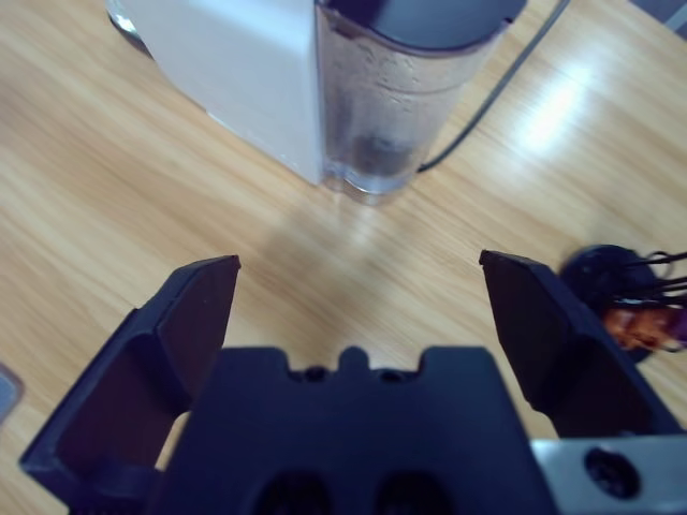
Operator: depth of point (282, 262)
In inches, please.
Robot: 10.9 in
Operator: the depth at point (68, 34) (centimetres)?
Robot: 30.3 cm
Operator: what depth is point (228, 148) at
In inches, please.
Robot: 11.5 in
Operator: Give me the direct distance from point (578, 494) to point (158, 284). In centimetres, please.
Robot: 29.5 cm
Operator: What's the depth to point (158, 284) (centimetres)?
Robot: 26.5 cm
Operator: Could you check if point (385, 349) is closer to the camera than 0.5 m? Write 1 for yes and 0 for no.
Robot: 1
